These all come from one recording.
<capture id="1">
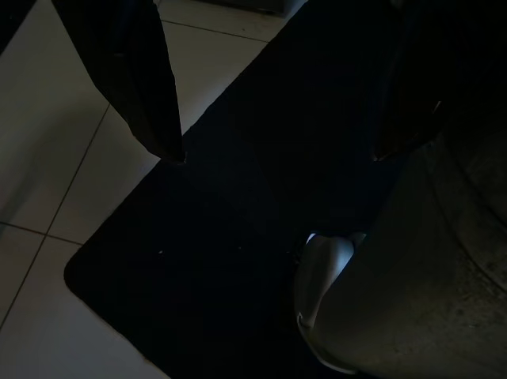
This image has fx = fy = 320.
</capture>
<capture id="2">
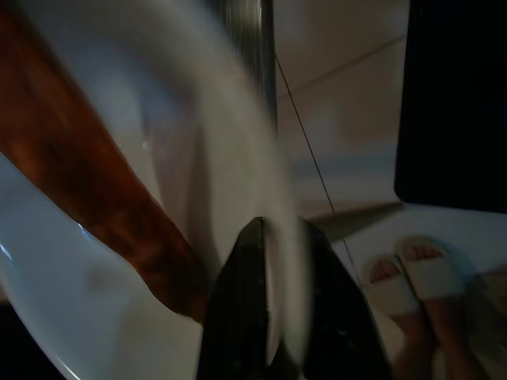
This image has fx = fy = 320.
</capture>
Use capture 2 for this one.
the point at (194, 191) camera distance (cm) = 12
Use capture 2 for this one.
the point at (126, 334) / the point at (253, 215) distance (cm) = 9
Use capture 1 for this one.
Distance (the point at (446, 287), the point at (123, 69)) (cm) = 11
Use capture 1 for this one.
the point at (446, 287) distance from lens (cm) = 10
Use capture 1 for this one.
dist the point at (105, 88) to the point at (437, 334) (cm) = 13
